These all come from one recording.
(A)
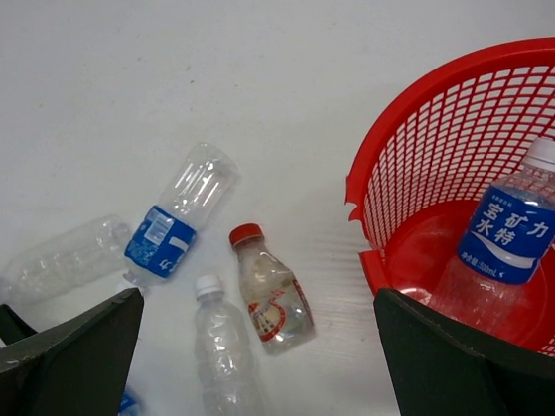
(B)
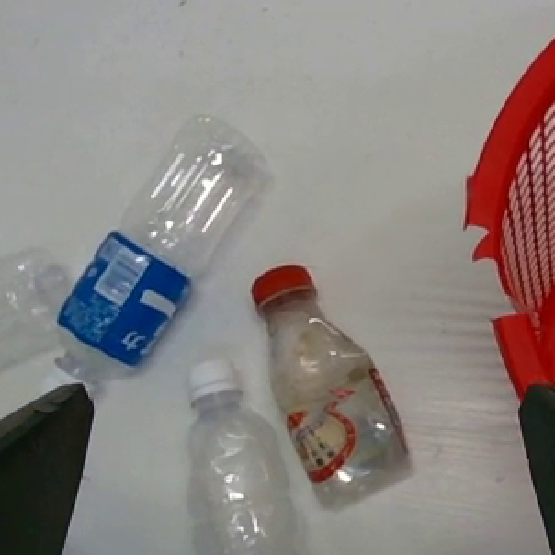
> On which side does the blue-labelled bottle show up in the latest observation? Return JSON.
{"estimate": "left"}
